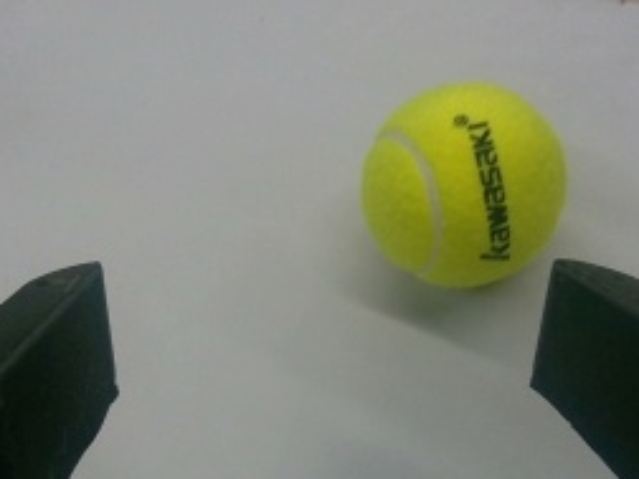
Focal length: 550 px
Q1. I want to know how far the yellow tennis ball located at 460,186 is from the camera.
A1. 0.158 meters

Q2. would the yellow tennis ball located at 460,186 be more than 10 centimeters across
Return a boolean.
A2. false

